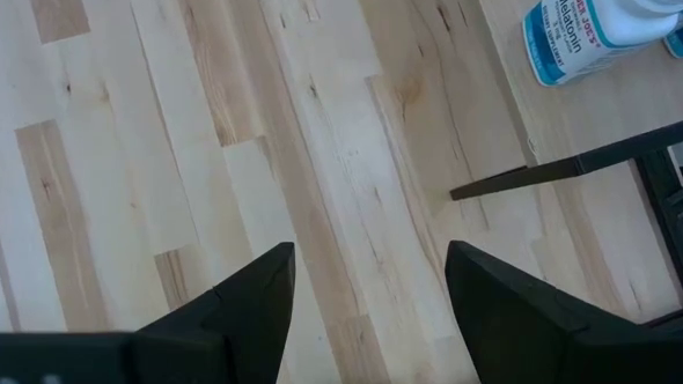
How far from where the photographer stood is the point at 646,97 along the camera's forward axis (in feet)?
0.78

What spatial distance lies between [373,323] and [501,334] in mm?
292

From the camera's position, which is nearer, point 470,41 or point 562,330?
point 562,330

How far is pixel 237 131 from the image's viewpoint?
36.0 centimetres

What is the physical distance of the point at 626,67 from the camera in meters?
0.24

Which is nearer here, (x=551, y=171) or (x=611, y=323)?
(x=611, y=323)

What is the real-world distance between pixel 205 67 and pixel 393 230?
242 mm

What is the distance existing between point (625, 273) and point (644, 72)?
0.23 meters

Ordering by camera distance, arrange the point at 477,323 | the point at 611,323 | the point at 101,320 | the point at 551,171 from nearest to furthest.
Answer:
the point at 611,323 → the point at 477,323 → the point at 551,171 → the point at 101,320

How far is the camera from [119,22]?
36.0 cm

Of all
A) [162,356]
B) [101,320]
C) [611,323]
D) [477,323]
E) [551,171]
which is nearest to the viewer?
[162,356]

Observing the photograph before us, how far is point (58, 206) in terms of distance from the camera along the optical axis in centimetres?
33.8

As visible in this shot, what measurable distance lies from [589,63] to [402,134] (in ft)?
0.62

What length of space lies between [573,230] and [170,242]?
1.295 feet

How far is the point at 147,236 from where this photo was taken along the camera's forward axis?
34.3 centimetres

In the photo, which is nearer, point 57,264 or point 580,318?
point 580,318

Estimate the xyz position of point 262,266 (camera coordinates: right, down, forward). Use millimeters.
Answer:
(-18, 17, 86)

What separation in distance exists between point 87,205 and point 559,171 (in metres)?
0.38

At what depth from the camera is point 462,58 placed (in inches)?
15.31

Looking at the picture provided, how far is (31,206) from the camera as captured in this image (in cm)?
33.6

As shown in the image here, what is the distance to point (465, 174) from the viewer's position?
377 mm

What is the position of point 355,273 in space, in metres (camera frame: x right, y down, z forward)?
(0.013, 0.077, 0.357)

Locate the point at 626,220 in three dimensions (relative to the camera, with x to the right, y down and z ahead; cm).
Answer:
(29.3, 2.9, 38.7)
